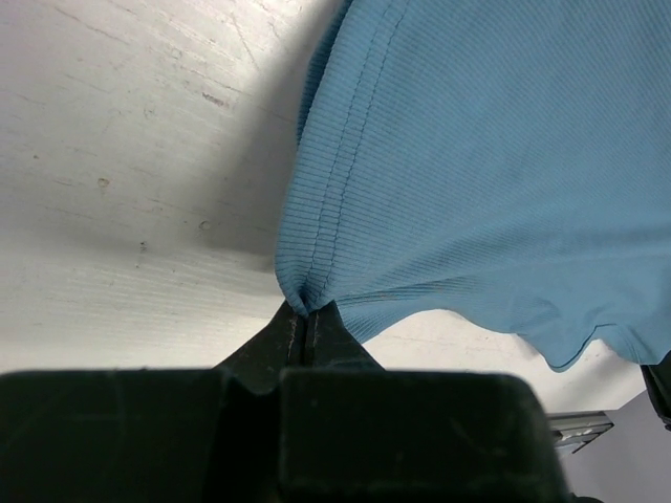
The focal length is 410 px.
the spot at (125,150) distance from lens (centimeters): 11.5
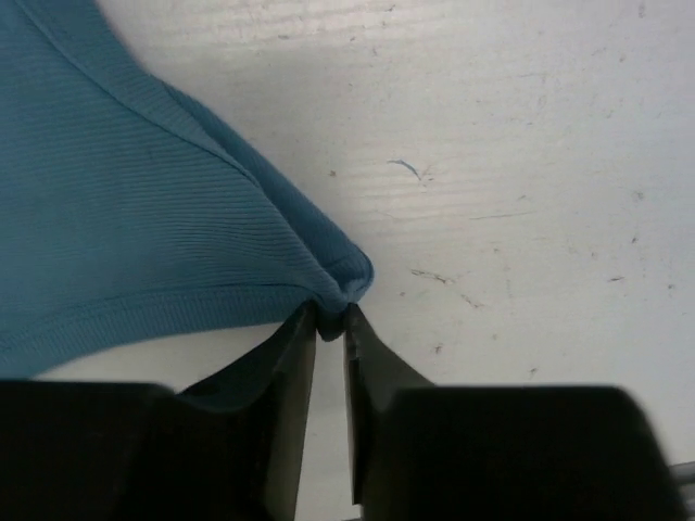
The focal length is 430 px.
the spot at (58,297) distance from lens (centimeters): 15.7
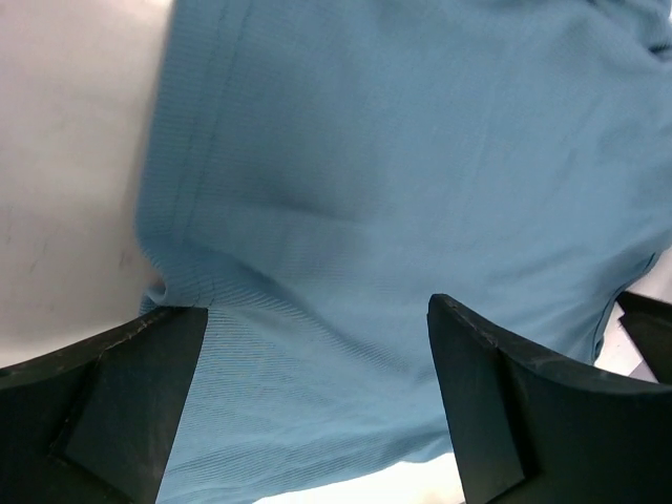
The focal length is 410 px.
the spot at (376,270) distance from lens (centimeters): 18.6
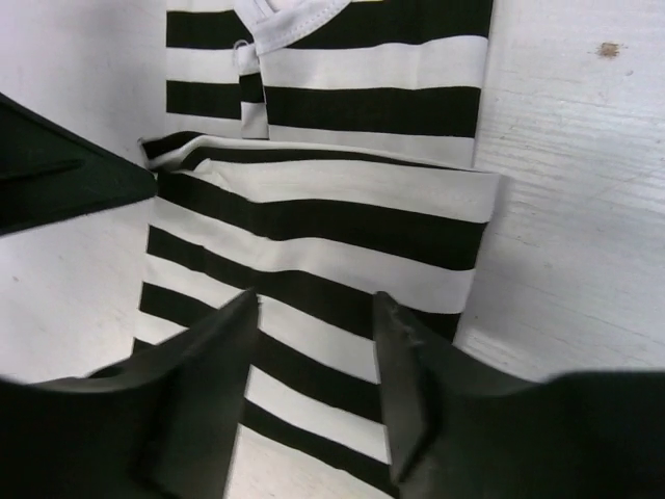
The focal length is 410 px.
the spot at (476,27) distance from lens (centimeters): 16.2
